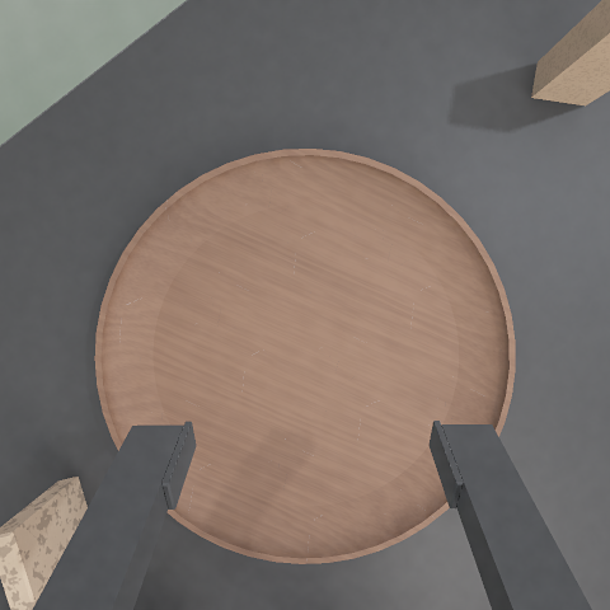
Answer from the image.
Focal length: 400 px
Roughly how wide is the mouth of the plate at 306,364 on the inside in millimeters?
approximately 167 mm

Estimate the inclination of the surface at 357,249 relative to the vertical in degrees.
approximately 90°

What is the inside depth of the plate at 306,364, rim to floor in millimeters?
approximately 9 mm

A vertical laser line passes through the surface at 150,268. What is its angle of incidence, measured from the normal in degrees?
approximately 20°

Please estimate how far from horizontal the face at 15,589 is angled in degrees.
approximately 0°

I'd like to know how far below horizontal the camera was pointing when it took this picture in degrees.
approximately 86°

